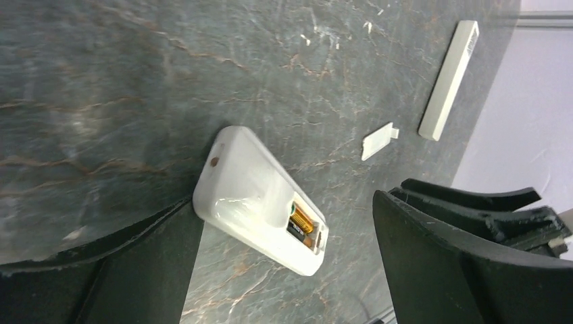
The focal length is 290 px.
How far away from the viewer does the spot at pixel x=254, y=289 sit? 214 millimetres
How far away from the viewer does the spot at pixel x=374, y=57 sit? 239 millimetres
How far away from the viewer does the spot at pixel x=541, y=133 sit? 640 millimetres
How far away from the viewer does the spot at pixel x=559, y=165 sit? 615 millimetres
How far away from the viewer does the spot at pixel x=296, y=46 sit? 169 millimetres
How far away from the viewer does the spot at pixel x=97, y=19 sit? 97 millimetres
